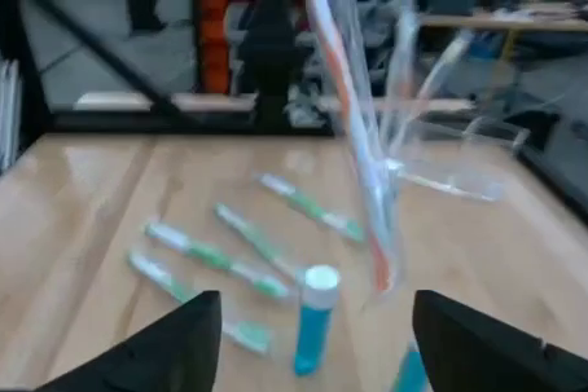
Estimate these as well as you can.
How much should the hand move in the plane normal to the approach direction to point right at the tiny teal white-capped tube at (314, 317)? 0.5 inches to the right; 3.8 inches down.
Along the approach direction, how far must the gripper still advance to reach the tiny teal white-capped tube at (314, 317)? 5.8 inches.
